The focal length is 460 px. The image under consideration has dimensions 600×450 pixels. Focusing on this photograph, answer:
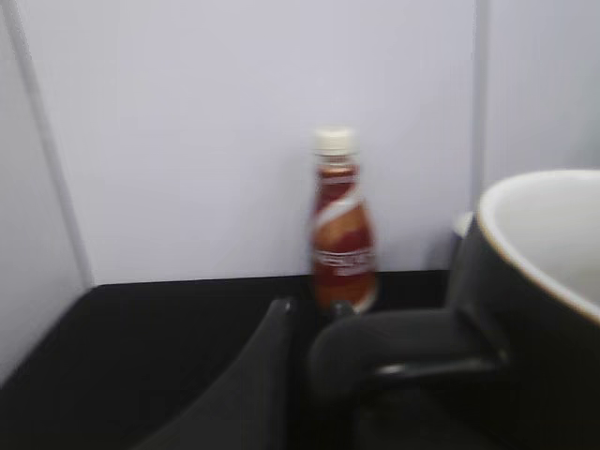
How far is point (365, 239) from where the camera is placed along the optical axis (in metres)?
0.386

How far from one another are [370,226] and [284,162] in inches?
4.10

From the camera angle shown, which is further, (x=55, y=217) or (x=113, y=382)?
(x=55, y=217)

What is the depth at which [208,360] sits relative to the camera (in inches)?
14.07

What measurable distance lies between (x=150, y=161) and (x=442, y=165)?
27.6 cm

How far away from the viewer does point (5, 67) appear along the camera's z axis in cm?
39.0

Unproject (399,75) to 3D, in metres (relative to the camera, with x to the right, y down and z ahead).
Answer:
(0.088, -0.118, 0.408)

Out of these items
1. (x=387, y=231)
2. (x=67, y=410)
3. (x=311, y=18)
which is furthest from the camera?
(x=387, y=231)

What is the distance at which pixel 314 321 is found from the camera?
1.294 feet

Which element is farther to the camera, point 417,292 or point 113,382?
point 417,292

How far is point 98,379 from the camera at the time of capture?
34.6cm

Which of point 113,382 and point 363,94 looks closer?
point 113,382

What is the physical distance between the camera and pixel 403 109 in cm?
41.6

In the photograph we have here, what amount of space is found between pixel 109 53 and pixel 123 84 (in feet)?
0.091

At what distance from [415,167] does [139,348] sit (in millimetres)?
289

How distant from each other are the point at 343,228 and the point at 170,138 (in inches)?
7.28

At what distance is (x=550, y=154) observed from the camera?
42.7 centimetres

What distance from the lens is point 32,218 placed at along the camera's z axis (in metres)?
0.409

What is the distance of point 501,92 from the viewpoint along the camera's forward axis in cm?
41.1

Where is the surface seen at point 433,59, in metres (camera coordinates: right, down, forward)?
(0.116, -0.130, 0.403)

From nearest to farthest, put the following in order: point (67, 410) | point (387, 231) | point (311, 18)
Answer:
point (67, 410) → point (311, 18) → point (387, 231)

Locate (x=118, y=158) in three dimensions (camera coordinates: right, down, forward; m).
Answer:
(-0.173, -0.048, 0.441)

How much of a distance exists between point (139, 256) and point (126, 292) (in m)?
0.037
